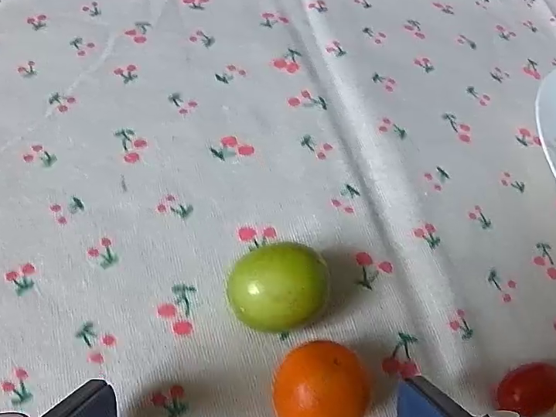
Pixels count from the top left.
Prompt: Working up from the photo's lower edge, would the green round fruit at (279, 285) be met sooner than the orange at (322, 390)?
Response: no

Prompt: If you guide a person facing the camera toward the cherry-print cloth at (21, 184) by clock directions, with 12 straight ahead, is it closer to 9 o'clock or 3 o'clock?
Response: 3 o'clock

